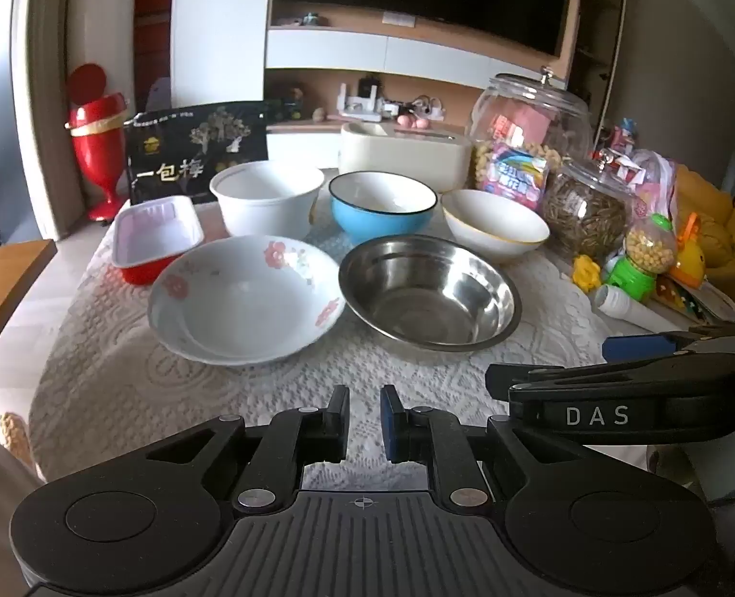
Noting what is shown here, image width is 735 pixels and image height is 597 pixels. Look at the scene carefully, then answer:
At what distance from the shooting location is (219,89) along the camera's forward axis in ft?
4.542

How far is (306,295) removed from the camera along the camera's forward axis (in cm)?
36.0

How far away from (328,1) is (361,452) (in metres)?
1.916

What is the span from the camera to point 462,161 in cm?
60.9

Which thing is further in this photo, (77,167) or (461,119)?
(461,119)

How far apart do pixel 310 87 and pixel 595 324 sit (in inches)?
74.63

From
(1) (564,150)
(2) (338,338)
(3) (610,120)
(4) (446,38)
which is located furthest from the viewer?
(3) (610,120)

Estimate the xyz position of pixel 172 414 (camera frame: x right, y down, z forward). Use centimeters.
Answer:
(-15.4, 9.1, 24.3)

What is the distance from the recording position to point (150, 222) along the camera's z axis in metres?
0.457

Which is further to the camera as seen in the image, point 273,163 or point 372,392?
point 273,163

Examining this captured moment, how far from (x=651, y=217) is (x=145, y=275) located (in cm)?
65.6

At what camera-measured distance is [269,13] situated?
1.207 m

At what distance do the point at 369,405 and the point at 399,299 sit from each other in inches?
5.53

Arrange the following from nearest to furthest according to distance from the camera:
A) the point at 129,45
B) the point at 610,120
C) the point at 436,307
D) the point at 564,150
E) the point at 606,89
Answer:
1. the point at 436,307
2. the point at 564,150
3. the point at 129,45
4. the point at 606,89
5. the point at 610,120

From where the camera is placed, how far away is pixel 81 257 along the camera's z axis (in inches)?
41.53

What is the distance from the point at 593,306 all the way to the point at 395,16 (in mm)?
1832

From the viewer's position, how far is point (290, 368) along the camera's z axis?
30.0cm

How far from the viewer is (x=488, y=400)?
293 millimetres

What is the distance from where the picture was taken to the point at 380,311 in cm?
37.0

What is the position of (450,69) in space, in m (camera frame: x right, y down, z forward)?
(0.439, -1.199, 1.576)

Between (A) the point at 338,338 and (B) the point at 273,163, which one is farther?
(B) the point at 273,163

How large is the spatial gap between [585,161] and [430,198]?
301mm

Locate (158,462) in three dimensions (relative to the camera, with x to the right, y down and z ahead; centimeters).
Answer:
(-4.4, 3.5, 6.1)
